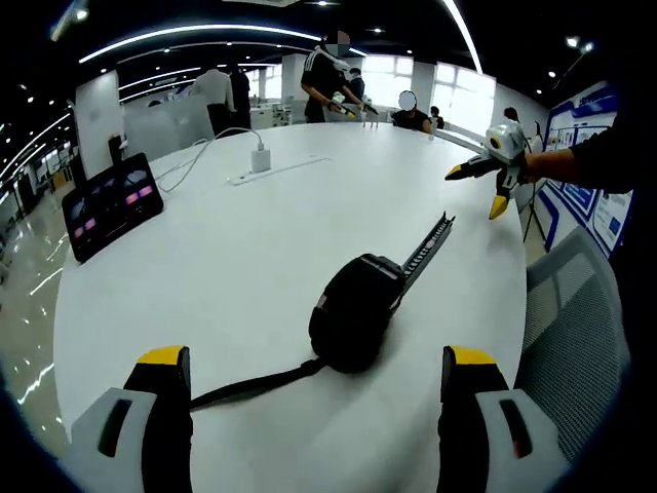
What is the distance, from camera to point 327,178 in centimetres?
49.0

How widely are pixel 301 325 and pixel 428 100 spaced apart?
19.153ft

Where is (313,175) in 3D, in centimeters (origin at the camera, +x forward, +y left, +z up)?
(50.1, 2.4, 18.2)

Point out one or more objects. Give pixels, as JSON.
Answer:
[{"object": "grey mesh chair", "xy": [581, 308]}]

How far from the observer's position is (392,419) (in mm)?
132

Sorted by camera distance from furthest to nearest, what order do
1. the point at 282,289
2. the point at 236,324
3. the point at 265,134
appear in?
1. the point at 265,134
2. the point at 282,289
3. the point at 236,324

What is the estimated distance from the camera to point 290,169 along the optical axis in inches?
20.61

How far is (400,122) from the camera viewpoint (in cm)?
168.4

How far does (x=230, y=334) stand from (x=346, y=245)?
0.620 feet

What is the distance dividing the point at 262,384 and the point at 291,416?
35 millimetres

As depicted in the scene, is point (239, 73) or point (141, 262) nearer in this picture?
point (141, 262)

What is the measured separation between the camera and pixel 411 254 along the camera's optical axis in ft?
0.973

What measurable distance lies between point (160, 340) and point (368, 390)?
0.685ft

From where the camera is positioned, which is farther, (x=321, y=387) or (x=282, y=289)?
(x=282, y=289)

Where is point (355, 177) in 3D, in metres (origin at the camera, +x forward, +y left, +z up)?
(0.510, -0.079, 0.181)

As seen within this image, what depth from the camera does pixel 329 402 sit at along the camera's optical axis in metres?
0.145

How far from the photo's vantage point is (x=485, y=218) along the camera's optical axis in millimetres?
423

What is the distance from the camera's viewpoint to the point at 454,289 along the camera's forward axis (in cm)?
24.8
